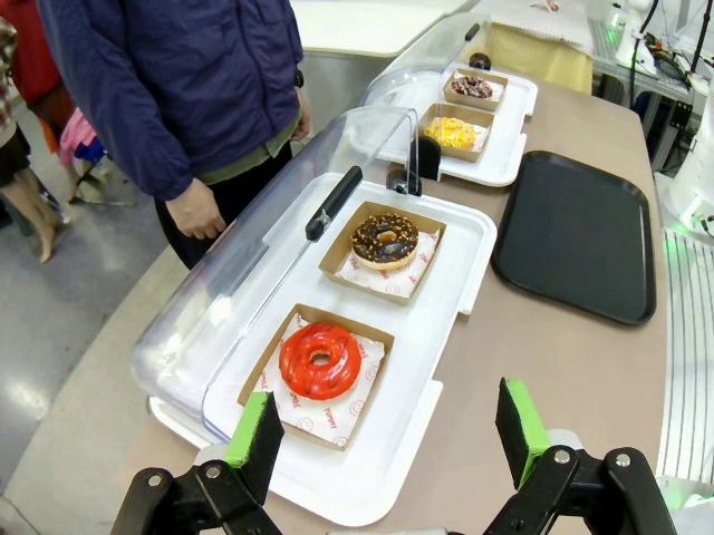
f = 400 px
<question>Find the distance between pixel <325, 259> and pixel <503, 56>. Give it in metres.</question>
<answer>1.288 metres.</answer>
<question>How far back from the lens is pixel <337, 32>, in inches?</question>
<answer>46.7 inches.</answer>
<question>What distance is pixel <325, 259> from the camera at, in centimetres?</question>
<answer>53.4 centimetres.</answer>
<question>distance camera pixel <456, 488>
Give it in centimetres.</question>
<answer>37.1 centimetres.</answer>
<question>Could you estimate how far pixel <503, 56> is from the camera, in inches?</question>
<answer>52.3 inches.</answer>
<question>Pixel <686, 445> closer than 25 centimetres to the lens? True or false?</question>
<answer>False.</answer>
